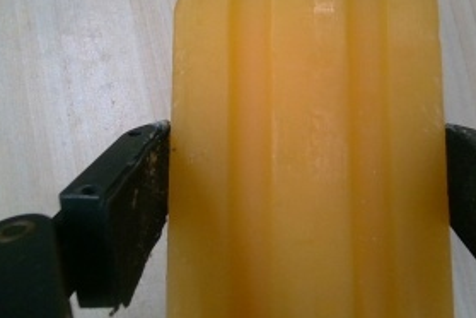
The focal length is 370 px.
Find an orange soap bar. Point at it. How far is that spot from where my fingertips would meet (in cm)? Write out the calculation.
Where the fingertips would meet: at (296, 137), depth ≈ 11.2 cm
Orange soap bar: at (309, 231), depth ≈ 7.6 cm
Forward = object depth − fingertip depth = 7.6 − 11.2 = -3.6 cm
Right of the fingertips ≈ 0.0 cm
Down from the fingertips ≈ 1.7 cm
Straight-line distance = √(forward² + right² + down²) = √((-3.6)² + 0.0² + 1.7²) = 4.0 cm
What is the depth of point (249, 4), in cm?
9.7
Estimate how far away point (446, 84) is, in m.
0.187
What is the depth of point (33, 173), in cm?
17.7
